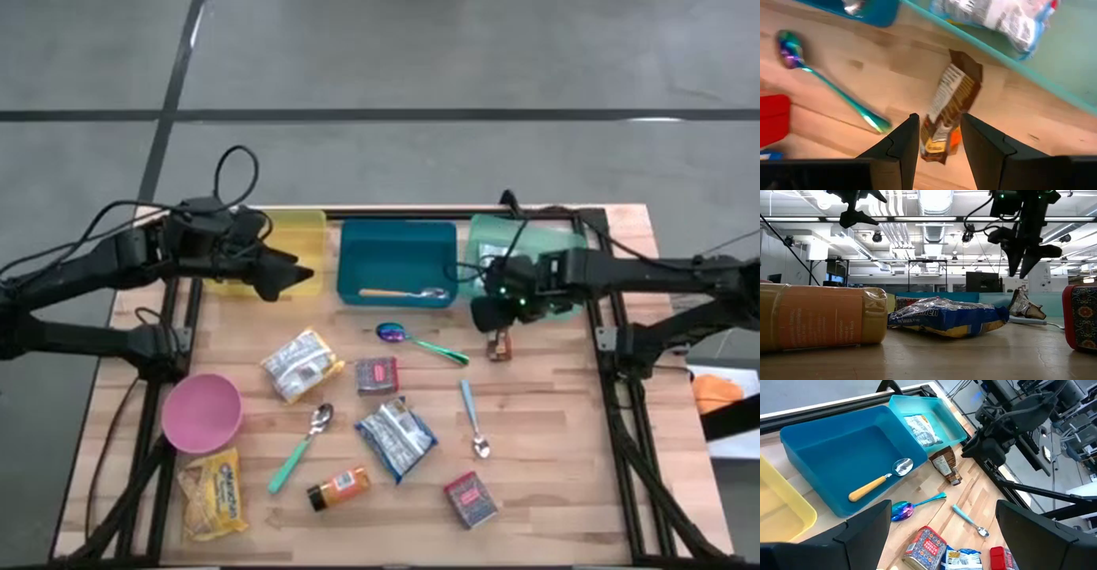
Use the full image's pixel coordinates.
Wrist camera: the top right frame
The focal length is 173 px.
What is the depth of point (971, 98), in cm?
14.0
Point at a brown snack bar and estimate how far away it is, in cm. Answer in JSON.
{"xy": [949, 113], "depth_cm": 16.1}
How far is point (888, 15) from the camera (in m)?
0.187
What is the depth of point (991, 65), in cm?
19.6
